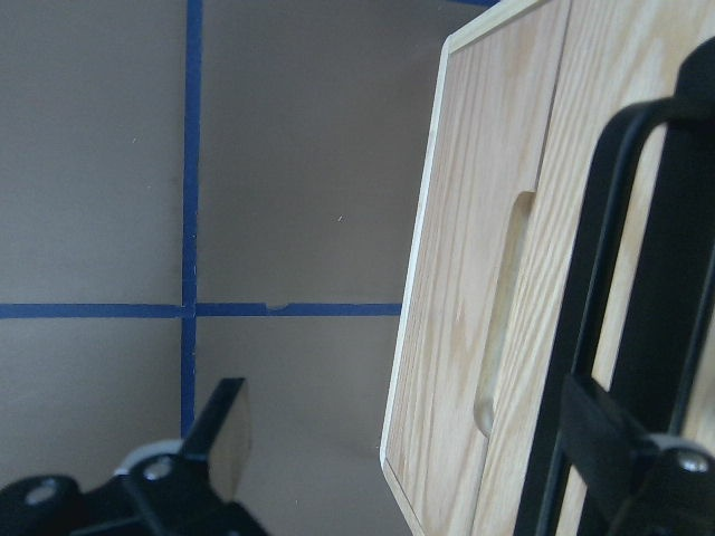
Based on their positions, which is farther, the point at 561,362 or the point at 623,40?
the point at 623,40

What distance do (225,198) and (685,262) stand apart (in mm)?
294

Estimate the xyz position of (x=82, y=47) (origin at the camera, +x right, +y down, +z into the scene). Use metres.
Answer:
(-0.180, -0.139, 0.329)

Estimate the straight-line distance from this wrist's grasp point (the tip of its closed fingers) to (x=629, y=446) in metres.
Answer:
0.066

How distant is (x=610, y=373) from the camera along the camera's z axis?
6.93 inches

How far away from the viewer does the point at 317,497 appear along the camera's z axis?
0.424 meters

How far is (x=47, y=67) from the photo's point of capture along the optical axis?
32.7 cm

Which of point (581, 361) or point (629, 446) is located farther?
point (581, 361)

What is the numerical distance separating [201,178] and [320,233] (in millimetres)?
91

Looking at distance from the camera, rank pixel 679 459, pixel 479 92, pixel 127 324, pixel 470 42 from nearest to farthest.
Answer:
1. pixel 679 459
2. pixel 479 92
3. pixel 470 42
4. pixel 127 324

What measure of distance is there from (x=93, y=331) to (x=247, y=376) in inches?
4.38

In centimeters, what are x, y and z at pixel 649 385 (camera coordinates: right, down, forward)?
(8.0, 3.4, 14.7)

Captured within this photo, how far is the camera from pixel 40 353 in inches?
14.03

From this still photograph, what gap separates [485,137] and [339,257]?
14.5cm

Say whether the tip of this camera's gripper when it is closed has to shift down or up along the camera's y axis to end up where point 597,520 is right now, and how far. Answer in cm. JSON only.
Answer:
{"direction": "down", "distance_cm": 3.7}

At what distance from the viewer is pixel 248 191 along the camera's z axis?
1.207 feet

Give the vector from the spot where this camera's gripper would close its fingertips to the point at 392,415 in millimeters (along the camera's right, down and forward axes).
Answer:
(9, 78, 248)

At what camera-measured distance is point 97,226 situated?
0.350 m

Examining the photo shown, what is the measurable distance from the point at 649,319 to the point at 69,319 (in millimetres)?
352

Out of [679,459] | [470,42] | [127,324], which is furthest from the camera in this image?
[127,324]

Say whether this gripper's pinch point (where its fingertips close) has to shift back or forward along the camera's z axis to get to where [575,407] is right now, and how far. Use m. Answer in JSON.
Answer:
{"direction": "back", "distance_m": 0.025}

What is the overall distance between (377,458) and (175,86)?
32.1cm

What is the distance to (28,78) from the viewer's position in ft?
1.069

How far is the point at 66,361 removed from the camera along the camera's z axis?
1.184ft

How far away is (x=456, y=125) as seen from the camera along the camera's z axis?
340 mm

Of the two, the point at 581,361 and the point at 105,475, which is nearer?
the point at 581,361

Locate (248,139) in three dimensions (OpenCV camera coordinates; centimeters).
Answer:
(-8.2, -8.8, 36.2)
